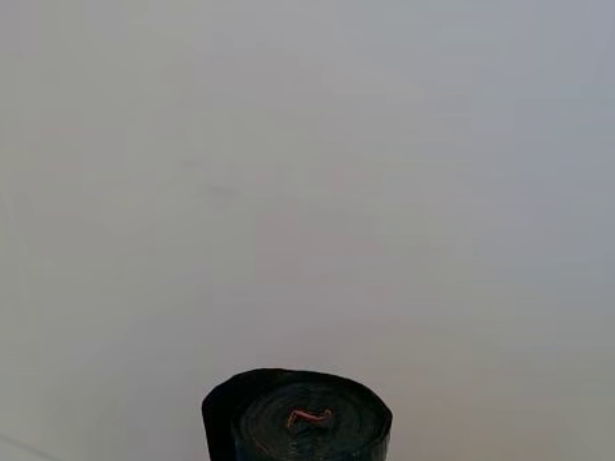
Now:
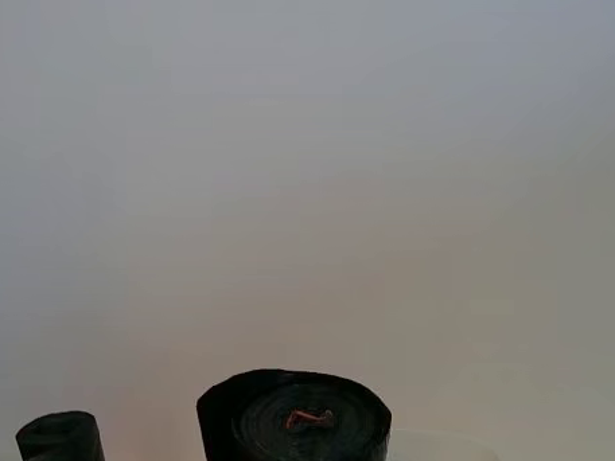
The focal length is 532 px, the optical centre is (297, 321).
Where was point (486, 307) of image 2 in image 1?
out of view
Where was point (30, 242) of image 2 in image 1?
[260, 314]
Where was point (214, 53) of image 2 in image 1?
[484, 156]
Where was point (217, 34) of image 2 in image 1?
[491, 138]
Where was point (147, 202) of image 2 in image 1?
[384, 291]
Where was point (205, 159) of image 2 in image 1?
[454, 257]
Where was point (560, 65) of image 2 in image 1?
out of view
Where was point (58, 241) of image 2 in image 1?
[287, 316]
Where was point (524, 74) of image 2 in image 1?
out of view
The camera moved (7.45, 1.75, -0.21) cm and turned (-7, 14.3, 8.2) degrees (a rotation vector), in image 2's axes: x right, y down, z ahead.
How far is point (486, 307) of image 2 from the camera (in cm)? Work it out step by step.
In image 1: out of view, so can't triangulate
Estimated depth ≈ 39.7 cm
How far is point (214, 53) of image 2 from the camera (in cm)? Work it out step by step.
In image 1: (484, 156)
Lens distortion: small
With the camera's turn undone = (484, 156) rotated by (7, -14.3, -8.2) degrees = (320, 76)
Shift in x = 320 - 214 = 106 px
Pixels from centre = 320 - 297 = 23 px
Depth = (focal length * move right - pixels from centre * move ahead) / shift = (532 * 7.45 - 23 * (-0.21)) / 106 = (3963.4 - (-4.83)) / 106 = 3968.23 / 106 = 37.4 cm
